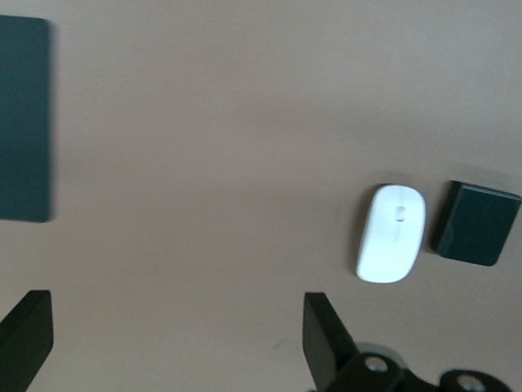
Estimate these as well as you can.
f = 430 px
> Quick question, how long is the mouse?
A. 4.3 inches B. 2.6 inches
A.
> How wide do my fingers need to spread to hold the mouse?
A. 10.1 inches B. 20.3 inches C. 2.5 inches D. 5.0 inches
C.
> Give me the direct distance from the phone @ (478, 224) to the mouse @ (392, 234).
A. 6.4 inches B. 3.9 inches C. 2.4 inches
B.
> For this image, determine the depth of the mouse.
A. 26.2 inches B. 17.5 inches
B.
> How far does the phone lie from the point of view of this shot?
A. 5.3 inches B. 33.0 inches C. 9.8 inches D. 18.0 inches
D.
